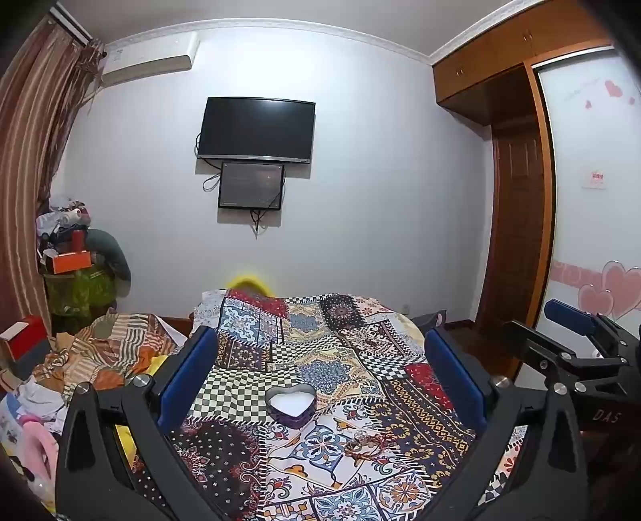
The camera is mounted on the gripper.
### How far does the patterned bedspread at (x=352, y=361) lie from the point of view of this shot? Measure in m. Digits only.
0.579

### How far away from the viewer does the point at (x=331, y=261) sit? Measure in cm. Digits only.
169.0

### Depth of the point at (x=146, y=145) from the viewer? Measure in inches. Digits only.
49.0

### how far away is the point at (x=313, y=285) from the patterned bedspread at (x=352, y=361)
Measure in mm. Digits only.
1124

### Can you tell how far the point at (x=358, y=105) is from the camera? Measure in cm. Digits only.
152.7

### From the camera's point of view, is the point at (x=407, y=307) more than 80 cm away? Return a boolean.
True

